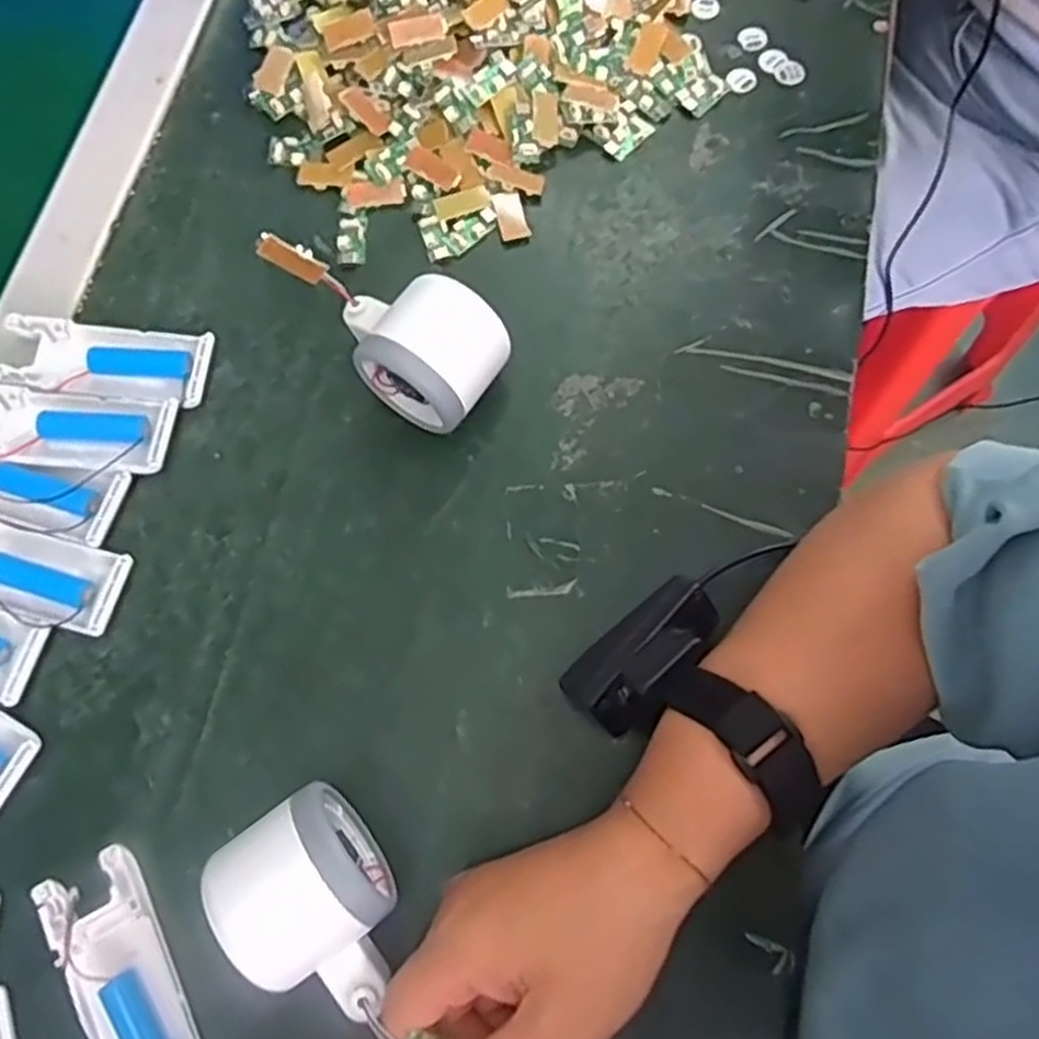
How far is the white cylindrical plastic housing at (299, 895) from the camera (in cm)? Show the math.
Edge pixels: (311, 782), (386, 1038)
Real size ~ 10.3 cm
Size in pixels = sqrt((386 - 311)**2 + (1038 - 782)**2) = 267 px
Focal length ~ 810 px
Distance from the camera = focal length * real size / size in pixels = 810 * 10.3 / 267 = 31.2 cm
